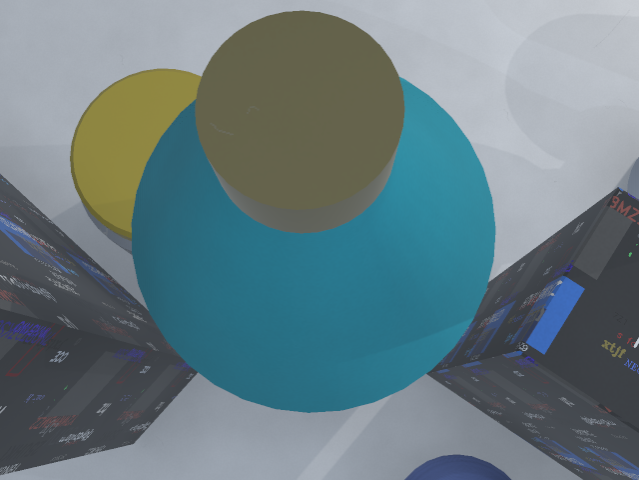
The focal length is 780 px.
(1) What's the camera's distance to the bottle located at 312,221? (in centimetres)
Solution: 12 centimeters.
(2) What distance separates point 552,377 from the camera? (in centimetres)
Solution: 21 centimeters.
(3) Point 143,398 vs point 110,403, which is nearer the lens?
Solution: Point 110,403.
